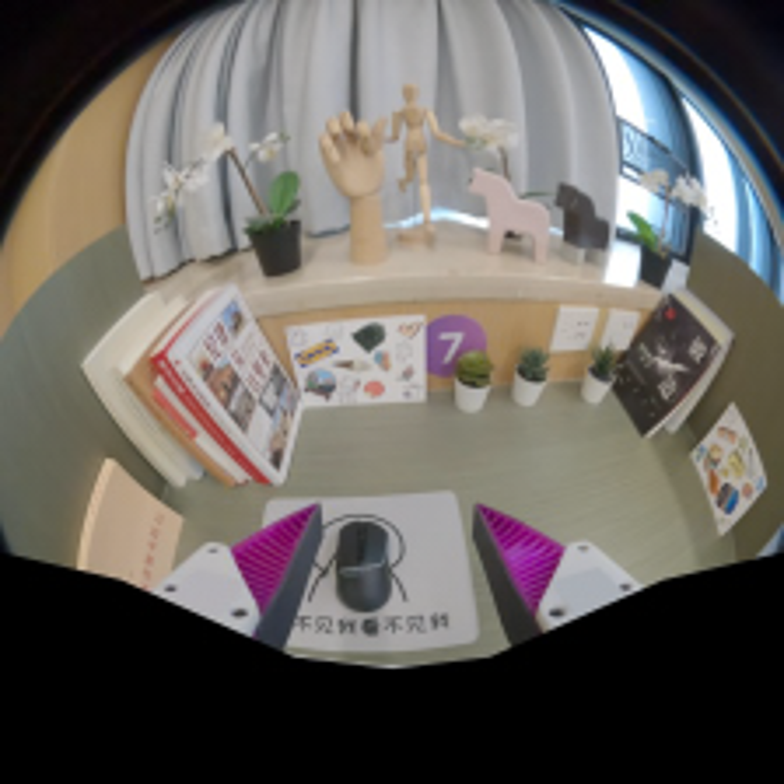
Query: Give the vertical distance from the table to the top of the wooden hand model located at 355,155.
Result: around 41.8 cm
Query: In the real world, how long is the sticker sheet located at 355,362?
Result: around 20.2 cm
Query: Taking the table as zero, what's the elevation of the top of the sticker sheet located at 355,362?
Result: around 13.5 cm
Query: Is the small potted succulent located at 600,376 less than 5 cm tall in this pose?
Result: no
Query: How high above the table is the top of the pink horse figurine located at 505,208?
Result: around 34.0 cm
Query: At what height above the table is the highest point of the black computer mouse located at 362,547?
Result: around 4.2 cm
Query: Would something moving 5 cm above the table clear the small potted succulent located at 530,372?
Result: no
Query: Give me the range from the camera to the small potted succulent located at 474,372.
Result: around 44.5 cm
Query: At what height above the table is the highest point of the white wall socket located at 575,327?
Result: around 16.0 cm
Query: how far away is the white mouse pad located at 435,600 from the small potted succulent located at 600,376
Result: around 45.1 cm
